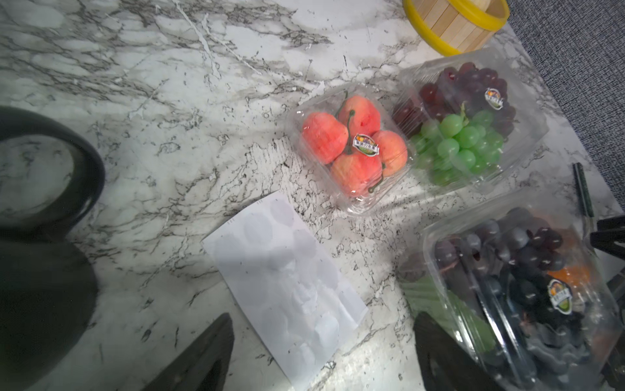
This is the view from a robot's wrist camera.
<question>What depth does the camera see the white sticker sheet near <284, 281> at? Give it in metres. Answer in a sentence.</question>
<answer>The white sticker sheet near <284, 281> is at a depth of 0.16 metres.</answer>
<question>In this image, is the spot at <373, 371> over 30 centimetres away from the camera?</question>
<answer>nope</answer>
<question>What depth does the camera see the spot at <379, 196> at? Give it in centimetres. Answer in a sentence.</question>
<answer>In camera coordinates, the spot at <379, 196> has a depth of 18 centimetres.</answer>
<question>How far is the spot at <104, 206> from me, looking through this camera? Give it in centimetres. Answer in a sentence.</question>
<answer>The spot at <104, 206> has a depth from the camera of 14 centimetres.</answer>
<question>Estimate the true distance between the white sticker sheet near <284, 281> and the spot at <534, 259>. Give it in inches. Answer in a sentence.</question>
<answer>The Euclidean distance from the white sticker sheet near <284, 281> to the spot at <534, 259> measures 8 inches.</answer>
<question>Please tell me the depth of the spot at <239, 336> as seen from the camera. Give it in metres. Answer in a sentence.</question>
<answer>Along the camera's viewing axis, the spot at <239, 336> is 0.14 metres out.</answer>
